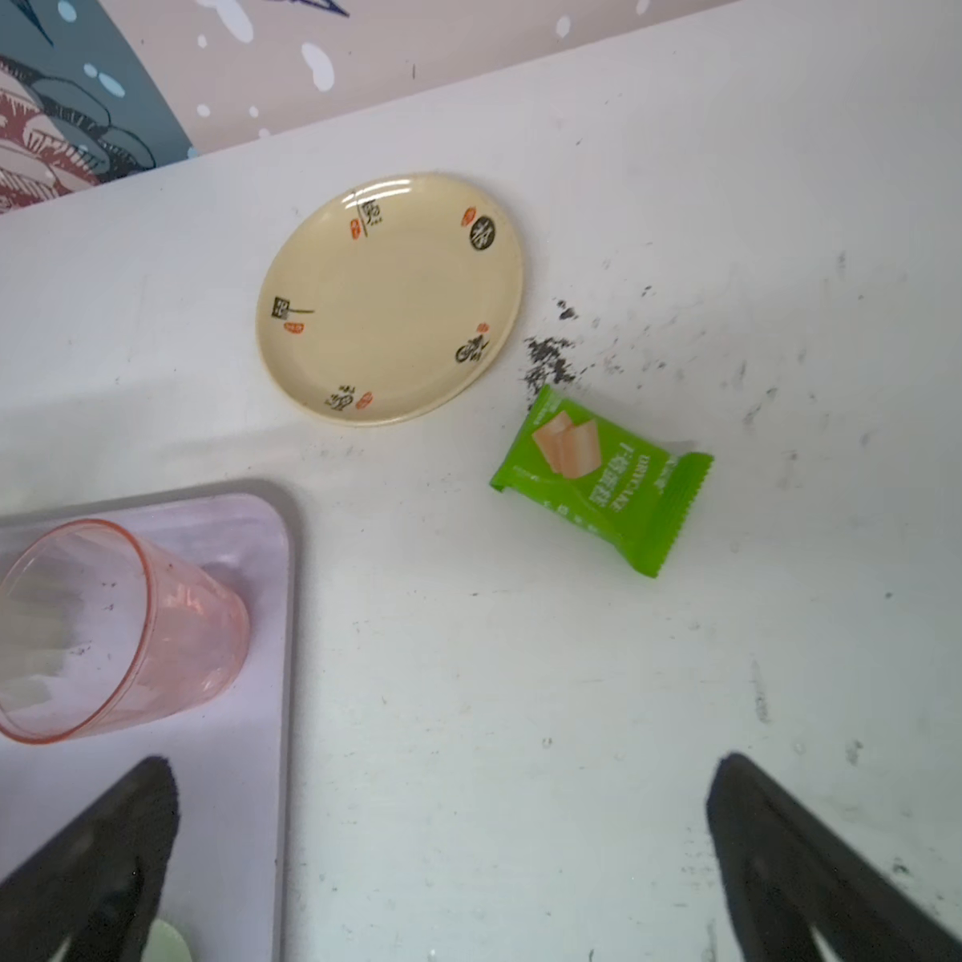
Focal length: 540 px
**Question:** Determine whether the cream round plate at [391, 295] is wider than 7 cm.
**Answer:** Yes

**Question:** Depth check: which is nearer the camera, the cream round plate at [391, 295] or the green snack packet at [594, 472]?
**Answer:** It's the green snack packet.

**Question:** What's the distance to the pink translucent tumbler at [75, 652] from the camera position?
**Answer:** Close to 21.8 cm.

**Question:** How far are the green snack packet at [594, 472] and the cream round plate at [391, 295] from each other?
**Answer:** Close to 15.4 cm.

